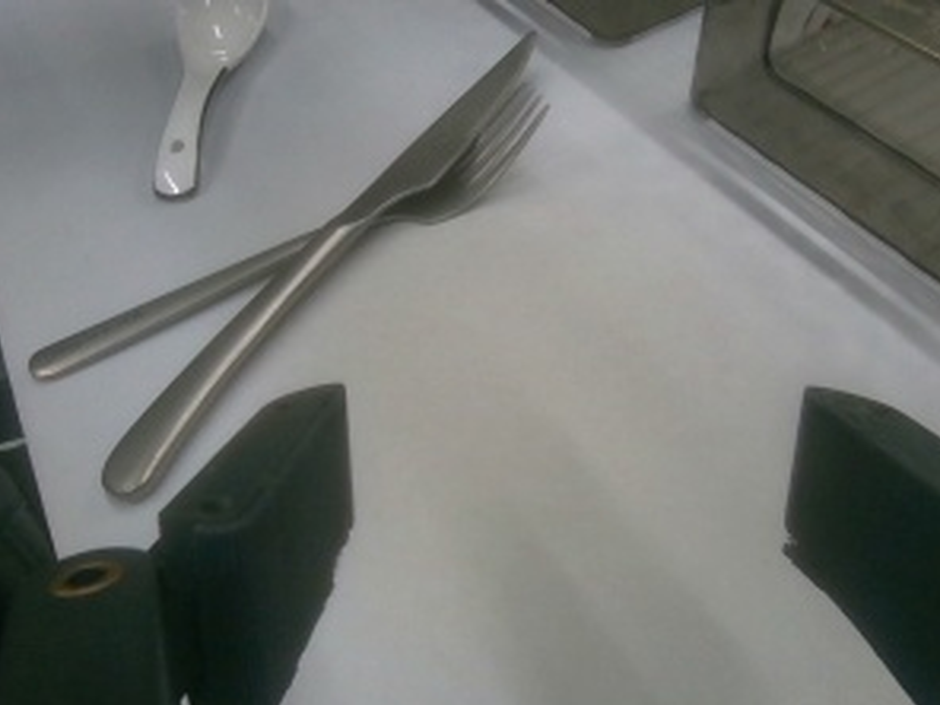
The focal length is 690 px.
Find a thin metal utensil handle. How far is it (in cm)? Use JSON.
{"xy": [144, 452], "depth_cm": 19.6}
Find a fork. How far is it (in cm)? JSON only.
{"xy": [430, 208], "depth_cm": 24.7}
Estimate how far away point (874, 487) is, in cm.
8.2
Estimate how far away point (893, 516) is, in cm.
7.9
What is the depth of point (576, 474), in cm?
18.9
